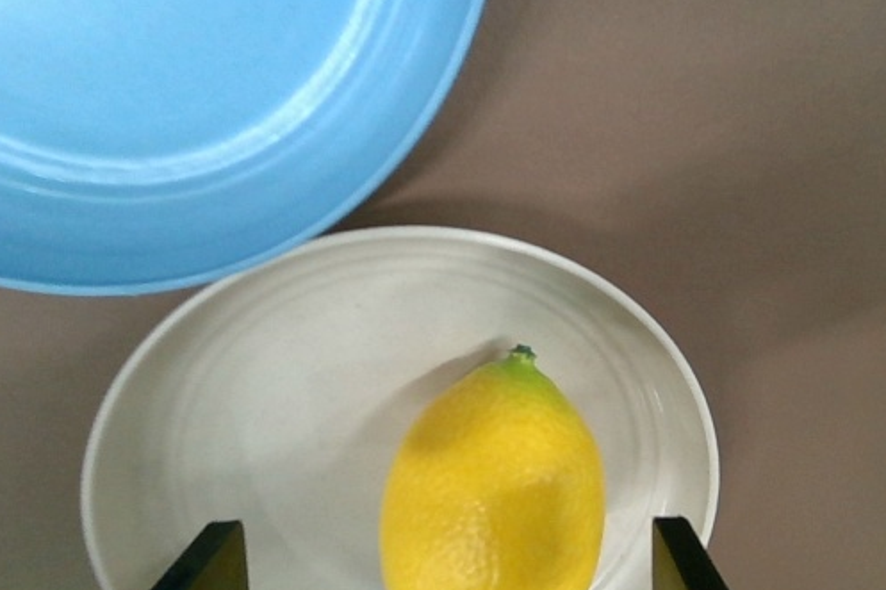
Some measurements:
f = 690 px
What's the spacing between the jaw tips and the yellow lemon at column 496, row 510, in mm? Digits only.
25

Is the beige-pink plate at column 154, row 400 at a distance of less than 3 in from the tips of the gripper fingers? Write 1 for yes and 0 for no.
0

